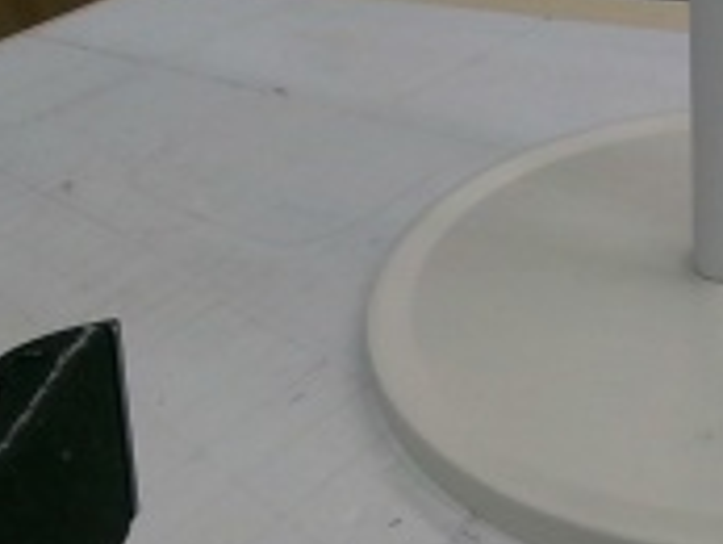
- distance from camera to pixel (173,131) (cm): 46.2
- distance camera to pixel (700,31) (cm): 22.0
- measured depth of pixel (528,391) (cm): 22.6
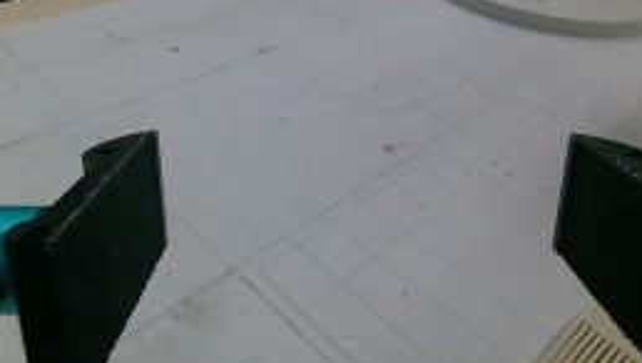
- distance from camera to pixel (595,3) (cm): 41.6
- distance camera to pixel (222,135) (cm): 26.7
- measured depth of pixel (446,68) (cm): 34.0
